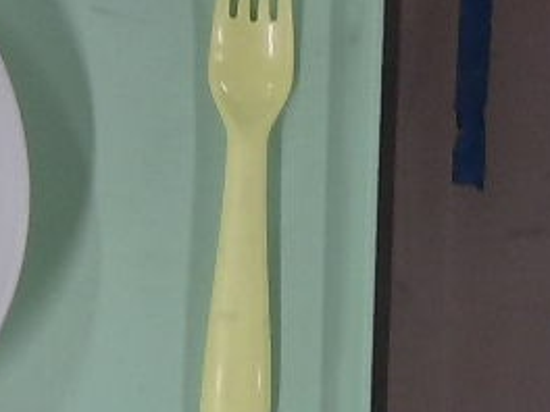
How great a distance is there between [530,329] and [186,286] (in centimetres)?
11.0

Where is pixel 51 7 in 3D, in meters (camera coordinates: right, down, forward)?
(-0.066, -0.059, 0.288)

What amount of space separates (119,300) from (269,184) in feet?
0.193

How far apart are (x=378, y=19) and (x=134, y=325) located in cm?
11.9

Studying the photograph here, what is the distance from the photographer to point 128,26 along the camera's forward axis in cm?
29.0

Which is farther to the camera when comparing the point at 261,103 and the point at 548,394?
the point at 548,394

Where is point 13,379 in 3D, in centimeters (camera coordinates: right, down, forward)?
(-8.2, 5.4, 30.2)

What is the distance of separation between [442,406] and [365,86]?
4.16 inches

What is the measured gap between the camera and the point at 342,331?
0.304m

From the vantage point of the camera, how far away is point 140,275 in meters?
0.299

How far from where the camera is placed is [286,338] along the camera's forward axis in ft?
0.998

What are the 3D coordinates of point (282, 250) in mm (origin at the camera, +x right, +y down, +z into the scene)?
(2, 14, 300)

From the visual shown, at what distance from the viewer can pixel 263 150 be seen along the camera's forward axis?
0.291 m

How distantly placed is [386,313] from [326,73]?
0.077 metres

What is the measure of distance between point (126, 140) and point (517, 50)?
123 millimetres

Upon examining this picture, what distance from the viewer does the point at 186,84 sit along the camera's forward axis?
0.960 ft

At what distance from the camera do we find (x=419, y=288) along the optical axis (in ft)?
0.997

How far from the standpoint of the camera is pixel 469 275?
0.304 metres

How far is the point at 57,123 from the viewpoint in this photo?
29.2 cm
